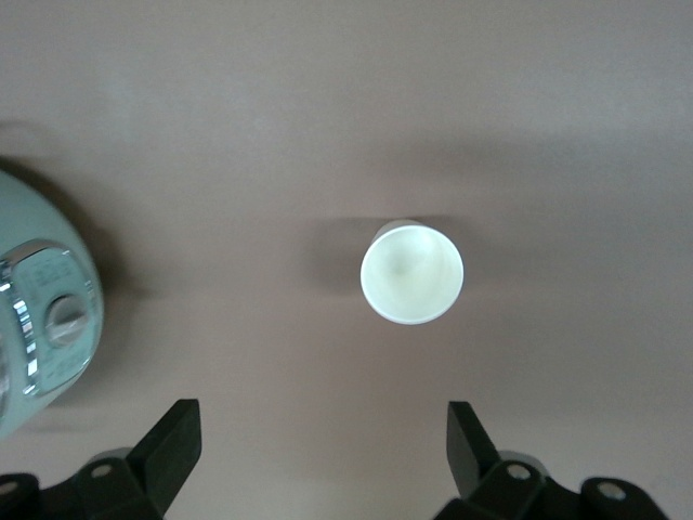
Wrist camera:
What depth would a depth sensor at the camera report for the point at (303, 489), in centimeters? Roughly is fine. 48 centimetres
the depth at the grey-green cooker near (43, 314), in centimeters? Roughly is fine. 31 centimetres
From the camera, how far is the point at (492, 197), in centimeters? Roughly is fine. 38 centimetres
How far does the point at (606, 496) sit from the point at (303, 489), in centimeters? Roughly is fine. 45 centimetres
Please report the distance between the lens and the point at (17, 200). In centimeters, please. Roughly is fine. 33 centimetres
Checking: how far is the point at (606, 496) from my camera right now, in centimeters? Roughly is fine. 9 centimetres
